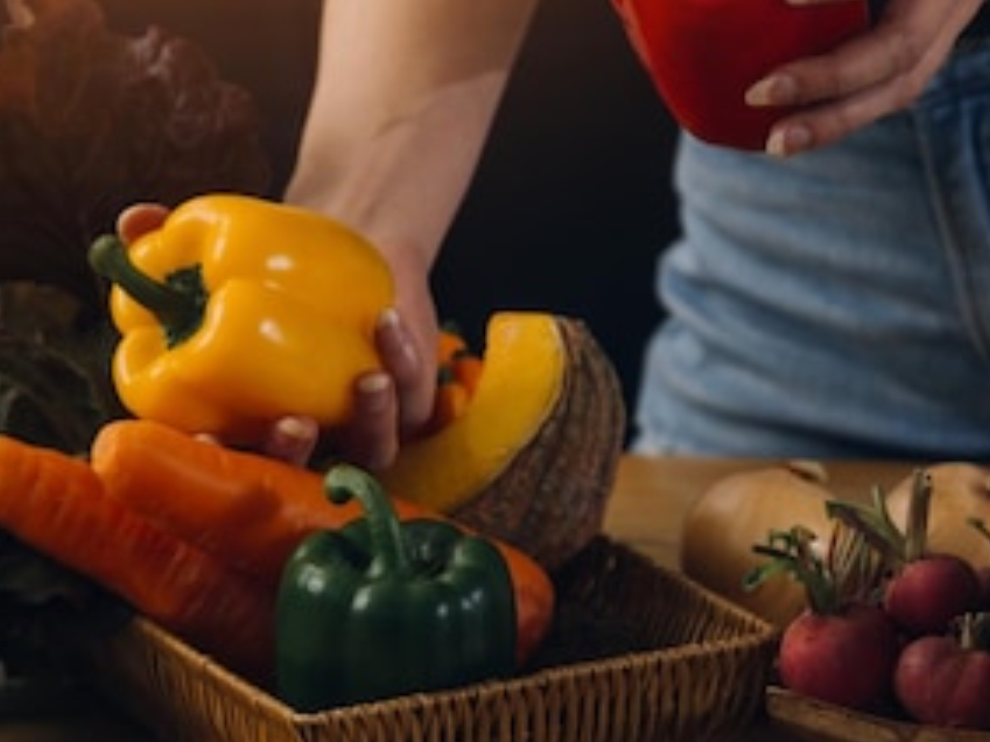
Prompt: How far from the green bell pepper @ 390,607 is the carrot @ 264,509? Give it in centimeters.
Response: 8.9 centimeters

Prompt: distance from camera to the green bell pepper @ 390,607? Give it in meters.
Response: 1.797 meters

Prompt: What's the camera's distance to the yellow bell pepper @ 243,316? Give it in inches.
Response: 74.8 inches

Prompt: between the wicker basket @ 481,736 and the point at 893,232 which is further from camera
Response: the point at 893,232

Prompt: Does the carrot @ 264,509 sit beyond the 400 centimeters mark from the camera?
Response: no

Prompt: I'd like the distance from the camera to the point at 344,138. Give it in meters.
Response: 2.168 meters

